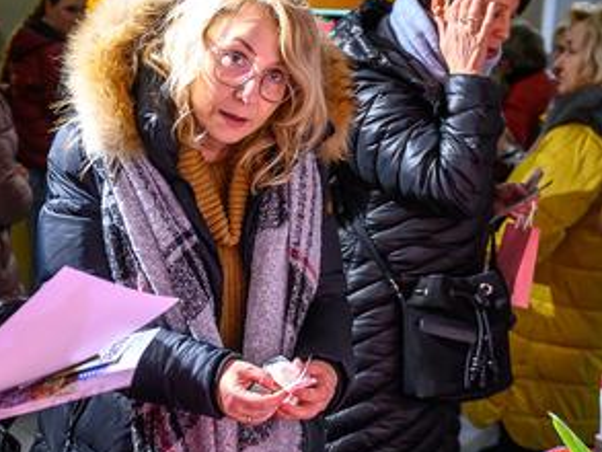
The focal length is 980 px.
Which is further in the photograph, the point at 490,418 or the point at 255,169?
the point at 490,418

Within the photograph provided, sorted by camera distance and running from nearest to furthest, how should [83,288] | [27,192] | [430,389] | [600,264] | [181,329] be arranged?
[83,288] < [181,329] < [430,389] < [600,264] < [27,192]

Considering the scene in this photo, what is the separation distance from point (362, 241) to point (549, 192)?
0.72m

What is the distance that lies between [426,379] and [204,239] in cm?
71

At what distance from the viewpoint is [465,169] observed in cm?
198

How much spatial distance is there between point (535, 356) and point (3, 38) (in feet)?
13.9

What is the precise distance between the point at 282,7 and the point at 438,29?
599 mm

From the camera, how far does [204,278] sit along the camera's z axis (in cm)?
161

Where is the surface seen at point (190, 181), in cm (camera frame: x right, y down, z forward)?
(-19, -7, 165)

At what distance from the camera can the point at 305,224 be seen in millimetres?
1714

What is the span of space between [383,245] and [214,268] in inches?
23.2

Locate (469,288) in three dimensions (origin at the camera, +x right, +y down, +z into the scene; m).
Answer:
(0.36, 0.14, 2.12)

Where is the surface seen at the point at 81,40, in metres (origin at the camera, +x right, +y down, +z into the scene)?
(-0.38, -0.32, 1.69)

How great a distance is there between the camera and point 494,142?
203cm

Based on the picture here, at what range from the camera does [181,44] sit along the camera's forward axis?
1.62 m

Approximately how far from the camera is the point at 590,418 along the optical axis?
281 cm

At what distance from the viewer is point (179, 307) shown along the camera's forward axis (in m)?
1.59

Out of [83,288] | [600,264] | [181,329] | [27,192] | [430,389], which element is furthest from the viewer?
[27,192]

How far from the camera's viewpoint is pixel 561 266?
9.18 feet

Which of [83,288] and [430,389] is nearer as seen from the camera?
[83,288]

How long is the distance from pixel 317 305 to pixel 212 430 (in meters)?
0.29

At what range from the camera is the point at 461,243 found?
2.14 m

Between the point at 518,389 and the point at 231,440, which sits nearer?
the point at 231,440
